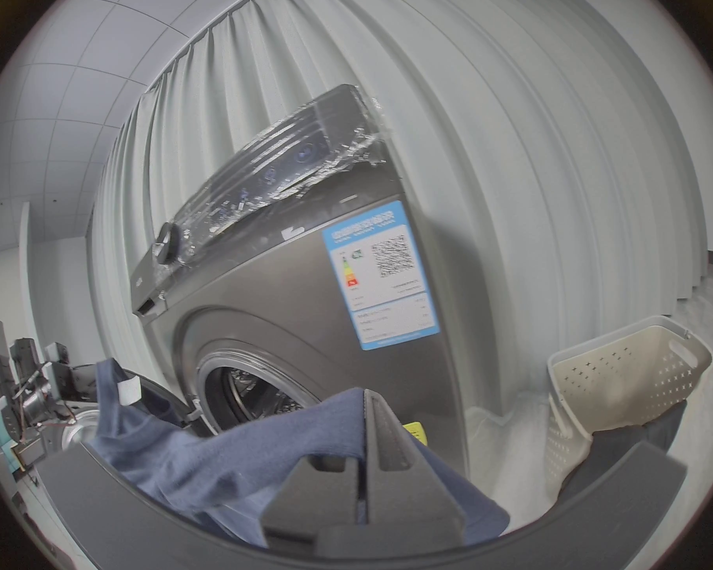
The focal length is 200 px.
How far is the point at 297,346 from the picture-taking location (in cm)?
20.1

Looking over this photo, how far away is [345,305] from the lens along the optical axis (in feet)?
0.56

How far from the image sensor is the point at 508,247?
57.7 cm

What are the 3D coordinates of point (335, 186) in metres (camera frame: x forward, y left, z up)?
(0.152, 0.016, 0.079)

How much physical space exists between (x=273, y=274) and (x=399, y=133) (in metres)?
0.69

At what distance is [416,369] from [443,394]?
3.9cm

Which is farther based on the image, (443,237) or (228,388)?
(443,237)

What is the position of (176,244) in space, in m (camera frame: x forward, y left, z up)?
(0.211, 0.237, 0.053)

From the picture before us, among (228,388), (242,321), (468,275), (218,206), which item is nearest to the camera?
(218,206)

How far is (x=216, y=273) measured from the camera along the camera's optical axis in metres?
0.20

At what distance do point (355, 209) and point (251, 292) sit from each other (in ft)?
0.44

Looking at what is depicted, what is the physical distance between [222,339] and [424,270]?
0.27 metres

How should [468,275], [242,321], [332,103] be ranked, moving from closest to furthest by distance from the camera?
[332,103]
[242,321]
[468,275]

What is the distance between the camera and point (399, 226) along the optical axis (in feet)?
0.49

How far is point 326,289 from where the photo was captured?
174 mm

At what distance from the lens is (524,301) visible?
581 mm

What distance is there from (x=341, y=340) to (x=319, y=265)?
0.229ft

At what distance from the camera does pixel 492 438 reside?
0.49 m

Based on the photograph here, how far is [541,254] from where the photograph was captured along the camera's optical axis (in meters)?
0.50

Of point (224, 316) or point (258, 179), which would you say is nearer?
point (258, 179)

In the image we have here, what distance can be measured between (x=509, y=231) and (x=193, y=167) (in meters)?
1.36

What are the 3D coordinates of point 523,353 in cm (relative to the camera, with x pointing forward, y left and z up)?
(61.8, -63.8, -26.3)

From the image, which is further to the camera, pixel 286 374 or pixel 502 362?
pixel 502 362
